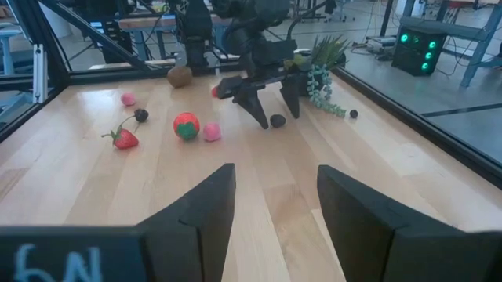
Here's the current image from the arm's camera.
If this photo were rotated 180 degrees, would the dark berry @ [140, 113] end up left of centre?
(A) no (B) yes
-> (A) no
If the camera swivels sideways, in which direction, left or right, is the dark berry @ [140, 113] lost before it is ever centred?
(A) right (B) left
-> (A) right
